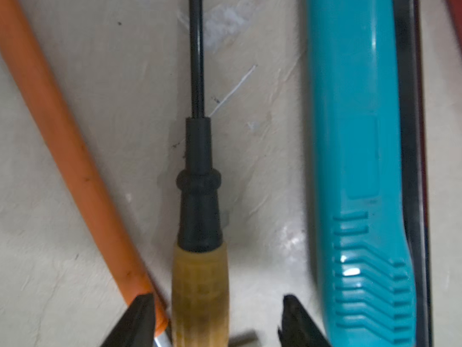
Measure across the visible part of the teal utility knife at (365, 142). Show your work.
Real size ≈ 2.8 cm
Edges: (313, 147), (400, 140)
Apparent size = √((400 - 313)² + (147 - 140)²) = 87 px
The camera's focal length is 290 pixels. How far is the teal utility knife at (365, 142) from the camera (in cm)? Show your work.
Distance = focal length · real size / apparent size = 290 · 2.8 / 87 = 9.3 cm
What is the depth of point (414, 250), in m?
0.104
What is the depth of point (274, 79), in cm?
10.0
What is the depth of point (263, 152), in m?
0.106
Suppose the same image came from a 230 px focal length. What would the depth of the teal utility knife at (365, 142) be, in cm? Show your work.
Distance = focal length · real size / apparent size = 230 · 2.8 / 87 = 7.4 cm
